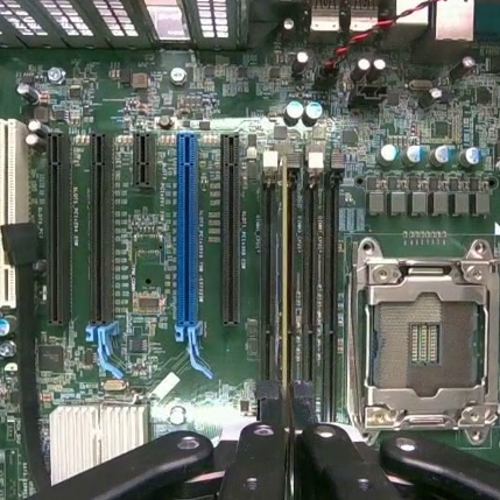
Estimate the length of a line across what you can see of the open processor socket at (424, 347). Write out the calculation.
Real span ≈ 8.3 cm
Opposite edges: (424, 259), (424, 429)
Apparent span = 429 - 259 = 170 px
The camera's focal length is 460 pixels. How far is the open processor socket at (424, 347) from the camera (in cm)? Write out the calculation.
Distance from the camera = focal length · real span / apparent span = 460 · 8.3 / 170 = 22.5 cm
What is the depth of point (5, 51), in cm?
21.9
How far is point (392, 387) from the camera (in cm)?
22.4
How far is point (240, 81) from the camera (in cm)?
22.3
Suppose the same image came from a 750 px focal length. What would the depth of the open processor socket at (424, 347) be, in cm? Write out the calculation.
Distance from the camera = focal length · real span / apparent span = 750 · 8.3 / 170 = 36.6 cm
